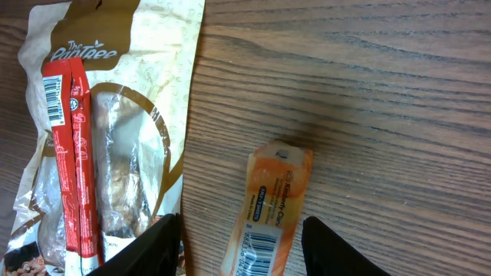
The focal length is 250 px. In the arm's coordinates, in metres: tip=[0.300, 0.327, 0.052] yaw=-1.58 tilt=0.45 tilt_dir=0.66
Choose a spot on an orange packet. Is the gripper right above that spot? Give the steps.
Orange packet: pixel (272, 218)
Spot straight below the gripper: (245, 223)
Error right in the image ≈ 0.010 m
Error up in the image ≈ 0.003 m
Image right, in the arm's axes = (cos(yaw), sin(yaw)) = (cos(-1.58), sin(-1.58)) = (-0.009, -1.000)
Image up, in the arm's axes = (-sin(yaw), cos(yaw)) = (1.000, -0.009)
Move = error right × image right + error up × image up = 0.010 × (-0.009, -1.000) + 0.003 × (1.000, -0.009) = (0.003, -0.010) m
New position = tip + move = (0.300, 0.327) + (0.003, -0.010) = (0.303, 0.317) m
Length of the move = √(0.003² + (-0.010)²) = 0.010 m
Lined up (within 0.02 m)? 0.010 < 0.02, so yes
